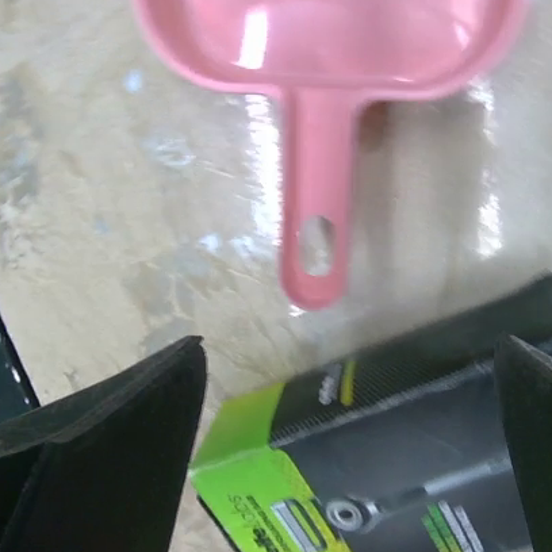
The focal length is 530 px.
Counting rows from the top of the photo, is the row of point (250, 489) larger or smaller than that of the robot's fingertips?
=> larger
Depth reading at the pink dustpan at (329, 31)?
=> roughly 211 mm
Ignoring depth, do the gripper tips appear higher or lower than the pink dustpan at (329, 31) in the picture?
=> lower
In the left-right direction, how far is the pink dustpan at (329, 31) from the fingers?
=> left 8 mm
